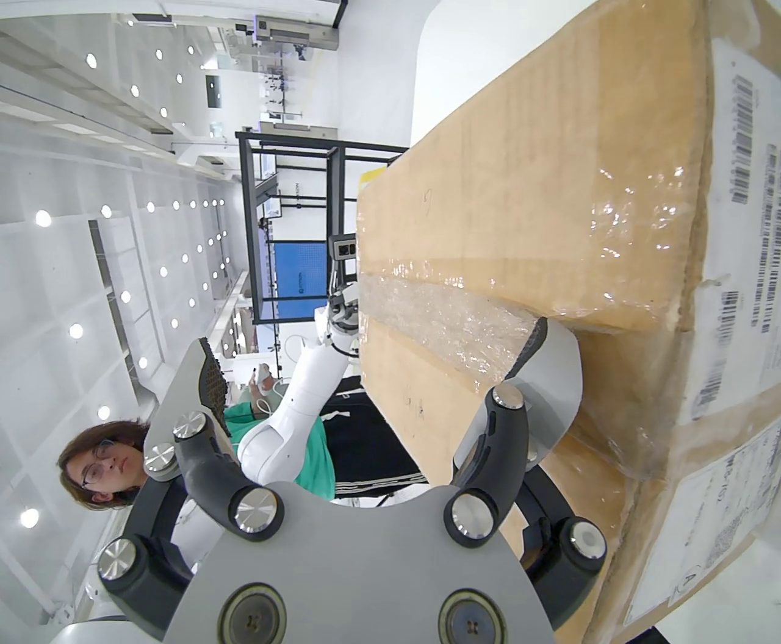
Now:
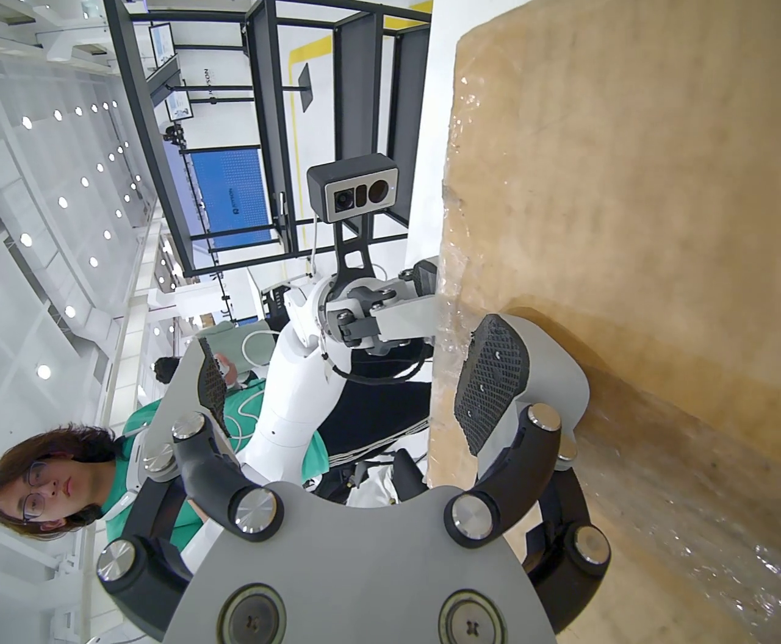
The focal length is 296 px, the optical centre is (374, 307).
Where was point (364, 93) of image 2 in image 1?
hidden
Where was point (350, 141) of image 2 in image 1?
hidden
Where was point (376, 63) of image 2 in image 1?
hidden
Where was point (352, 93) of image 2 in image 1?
hidden
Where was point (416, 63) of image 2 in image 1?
hidden
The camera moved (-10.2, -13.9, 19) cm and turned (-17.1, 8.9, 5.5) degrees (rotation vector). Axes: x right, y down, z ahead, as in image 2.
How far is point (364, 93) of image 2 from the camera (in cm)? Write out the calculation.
Same point in image 1: hidden, so can't triangulate
Depth ≈ 101.7 cm
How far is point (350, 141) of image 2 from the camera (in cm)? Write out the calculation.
Same point in image 1: hidden, so can't triangulate
Depth ≈ 117.6 cm
